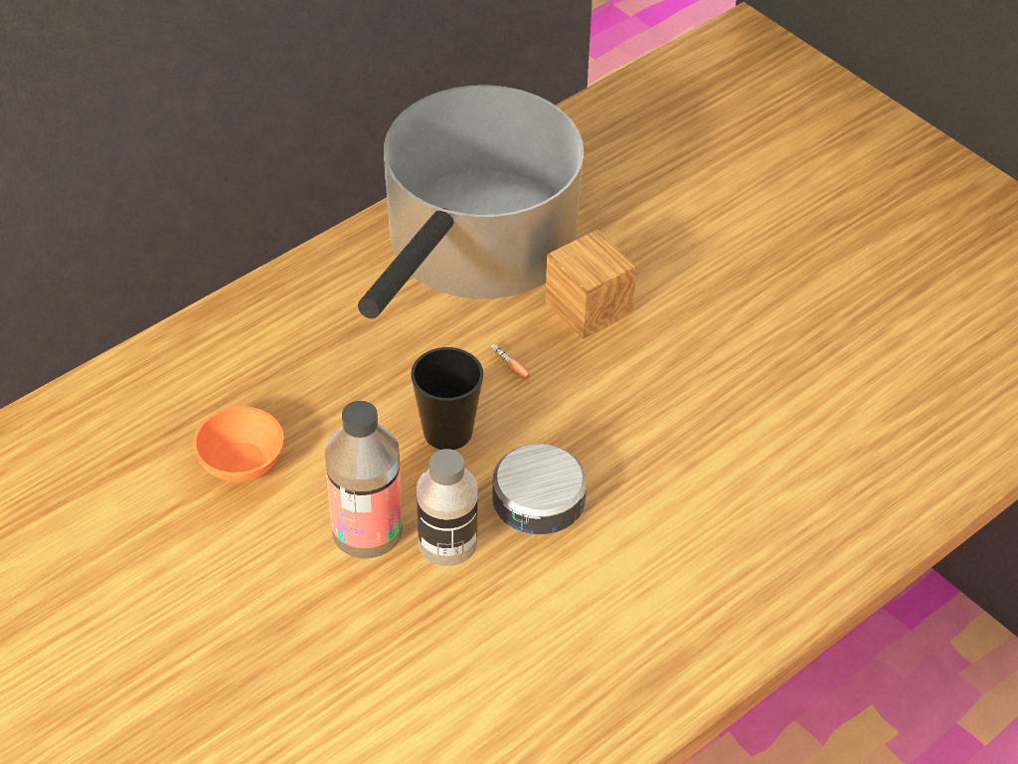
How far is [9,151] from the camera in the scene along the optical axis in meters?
2.013

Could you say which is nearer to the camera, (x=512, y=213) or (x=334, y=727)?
(x=334, y=727)

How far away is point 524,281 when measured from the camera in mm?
1923

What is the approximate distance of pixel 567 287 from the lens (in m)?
1.874

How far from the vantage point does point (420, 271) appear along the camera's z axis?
1932 mm

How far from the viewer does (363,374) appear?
1.857m

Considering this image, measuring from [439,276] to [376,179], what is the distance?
56.7 cm

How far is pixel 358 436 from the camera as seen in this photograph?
161.0 centimetres

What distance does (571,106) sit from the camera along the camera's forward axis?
213.4 centimetres

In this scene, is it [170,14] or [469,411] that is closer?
[469,411]

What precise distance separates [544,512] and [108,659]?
398 millimetres

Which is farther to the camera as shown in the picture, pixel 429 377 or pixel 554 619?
pixel 429 377

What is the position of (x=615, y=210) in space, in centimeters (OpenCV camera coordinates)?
(11.3, -18.1, 202.0)

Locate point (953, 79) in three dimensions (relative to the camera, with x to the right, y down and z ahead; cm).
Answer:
(47.9, -32.6, 206.1)

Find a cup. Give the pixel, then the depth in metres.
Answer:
(447, 395), 1.806 metres

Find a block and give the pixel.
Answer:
(590,284)

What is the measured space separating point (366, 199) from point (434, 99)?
0.511m

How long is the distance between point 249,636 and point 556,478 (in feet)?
1.008

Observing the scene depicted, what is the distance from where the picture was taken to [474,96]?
1.983 m
